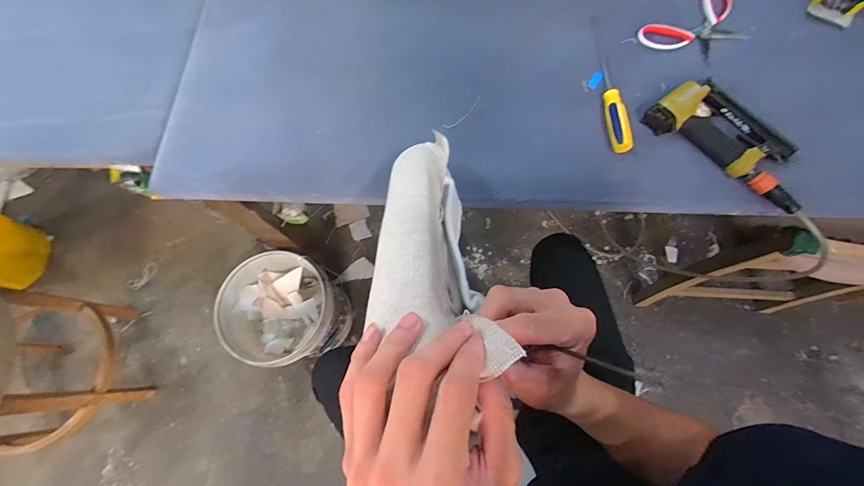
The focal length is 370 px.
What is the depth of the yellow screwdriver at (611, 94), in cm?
64.5
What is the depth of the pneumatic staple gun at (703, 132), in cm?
59.5
